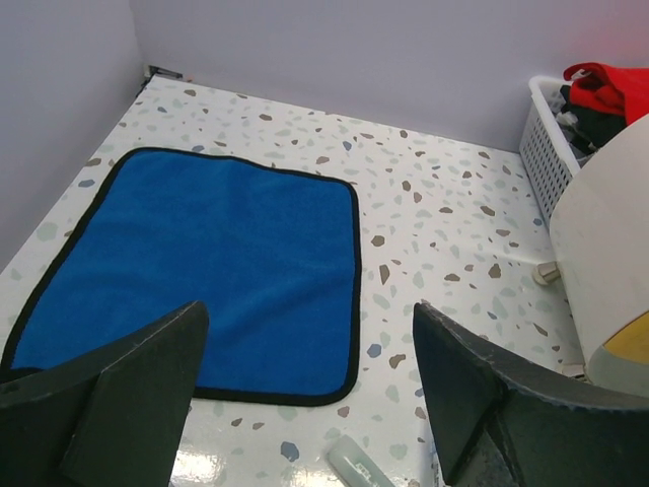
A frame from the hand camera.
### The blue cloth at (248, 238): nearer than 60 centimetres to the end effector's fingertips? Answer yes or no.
Yes.

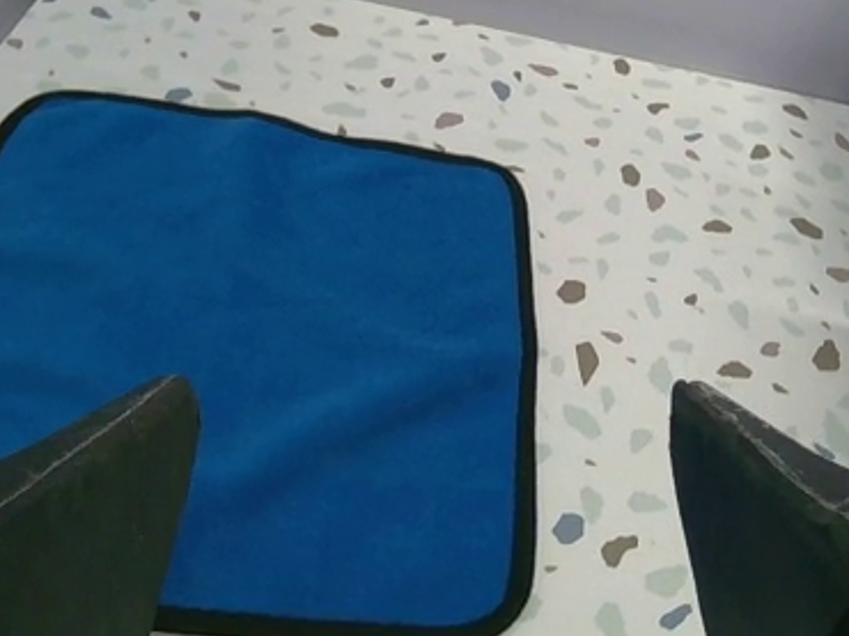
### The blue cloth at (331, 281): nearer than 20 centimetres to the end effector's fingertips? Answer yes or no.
No.

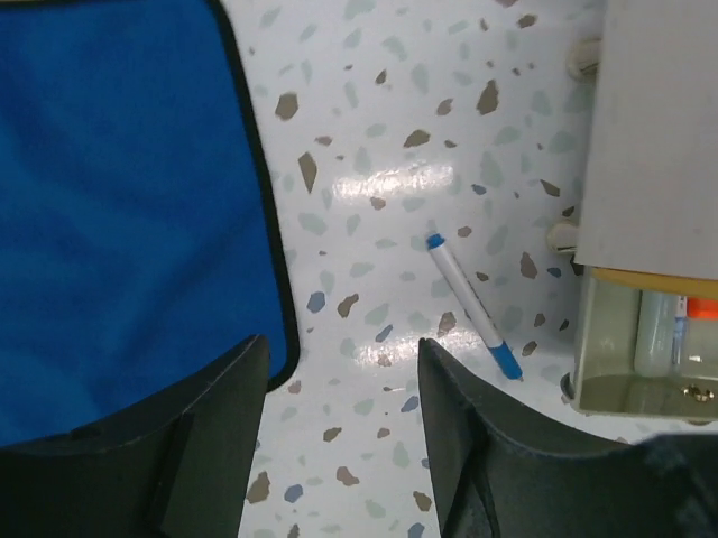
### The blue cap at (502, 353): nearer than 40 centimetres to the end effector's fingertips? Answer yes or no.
Yes.

